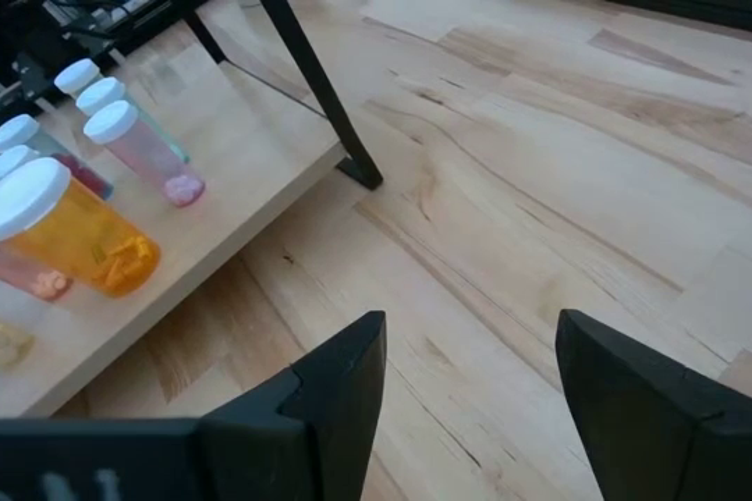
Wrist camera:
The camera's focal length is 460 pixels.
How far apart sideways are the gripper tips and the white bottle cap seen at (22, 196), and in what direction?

left by 19.3 centimetres

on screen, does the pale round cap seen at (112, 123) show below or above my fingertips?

above

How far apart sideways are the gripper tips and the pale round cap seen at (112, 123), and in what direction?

left by 17.6 centimetres

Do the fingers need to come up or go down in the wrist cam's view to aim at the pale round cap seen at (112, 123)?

up

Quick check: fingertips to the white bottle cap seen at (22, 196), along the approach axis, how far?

10.3 centimetres

